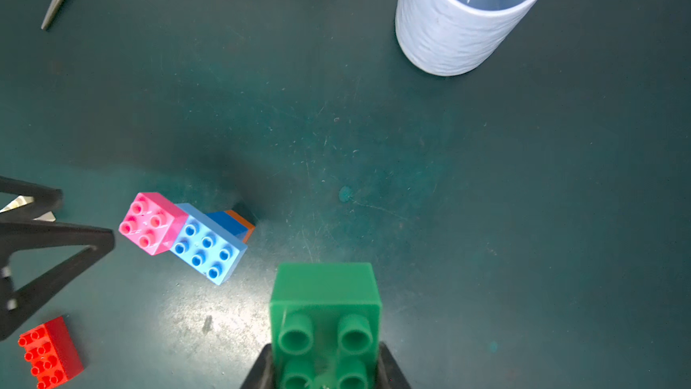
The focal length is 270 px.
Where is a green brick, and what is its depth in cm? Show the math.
Position in the image: (326, 299)
Edge pixels: (273, 357), (376, 357)
Span in pixels = 376 − 273 = 103 px
Actual span ≈ 3.0 cm
Depth = focal length × actual span / span in pixels = 270 × 3.0 / 103 = 7.9 cm
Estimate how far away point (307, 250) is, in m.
0.289
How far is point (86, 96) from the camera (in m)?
0.309
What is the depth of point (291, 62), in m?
0.287
